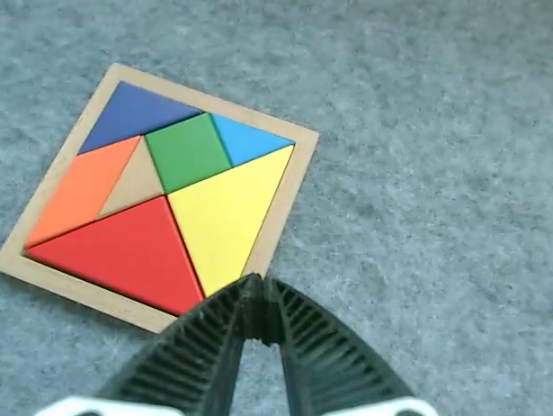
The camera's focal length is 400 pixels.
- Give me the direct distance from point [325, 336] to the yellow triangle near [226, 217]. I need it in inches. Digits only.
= 4.4
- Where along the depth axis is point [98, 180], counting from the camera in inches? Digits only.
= 8.1
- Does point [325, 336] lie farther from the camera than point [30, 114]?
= no
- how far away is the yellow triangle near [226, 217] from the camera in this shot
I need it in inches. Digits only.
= 7.8
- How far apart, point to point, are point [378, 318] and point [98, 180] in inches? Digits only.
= 6.0
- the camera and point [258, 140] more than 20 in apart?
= no
